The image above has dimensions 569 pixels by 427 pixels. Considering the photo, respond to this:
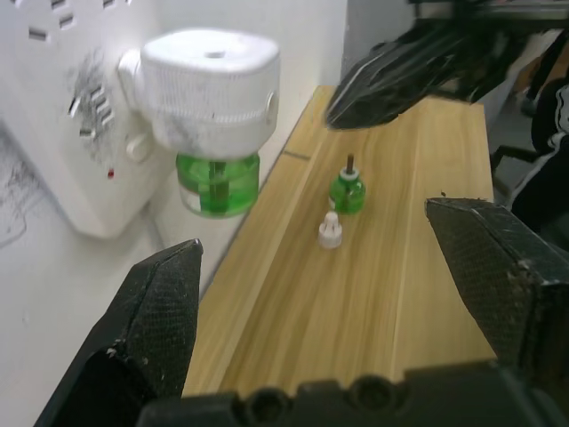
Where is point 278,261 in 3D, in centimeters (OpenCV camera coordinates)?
(-0.7, 5.3, 38.2)

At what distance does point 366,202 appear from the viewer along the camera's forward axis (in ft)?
1.453

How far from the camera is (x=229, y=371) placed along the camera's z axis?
0.304 m

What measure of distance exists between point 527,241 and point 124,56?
0.560 ft

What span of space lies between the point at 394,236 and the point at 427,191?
97 mm

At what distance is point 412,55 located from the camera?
0.158 meters

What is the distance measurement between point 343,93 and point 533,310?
0.362 ft

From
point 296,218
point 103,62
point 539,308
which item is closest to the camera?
point 539,308

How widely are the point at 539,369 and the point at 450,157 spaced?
0.506m

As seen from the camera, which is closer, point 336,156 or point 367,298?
point 367,298

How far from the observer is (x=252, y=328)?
331 millimetres

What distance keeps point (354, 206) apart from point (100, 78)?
1.046ft

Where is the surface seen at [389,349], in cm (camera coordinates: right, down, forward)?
(9.6, 12.4, 31.8)

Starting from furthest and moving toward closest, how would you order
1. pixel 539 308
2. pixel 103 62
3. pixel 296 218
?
pixel 296 218, pixel 103 62, pixel 539 308

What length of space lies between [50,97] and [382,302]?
0.316m

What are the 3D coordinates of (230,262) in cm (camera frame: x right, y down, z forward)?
(-5.8, 5.4, 38.0)

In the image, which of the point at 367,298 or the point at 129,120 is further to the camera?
the point at 367,298

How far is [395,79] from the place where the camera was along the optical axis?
154 millimetres

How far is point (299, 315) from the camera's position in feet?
1.119

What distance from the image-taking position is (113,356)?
0.060 m

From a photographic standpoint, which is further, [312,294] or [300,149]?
[300,149]

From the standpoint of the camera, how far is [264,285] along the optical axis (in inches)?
14.29

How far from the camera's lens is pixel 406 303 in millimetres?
349
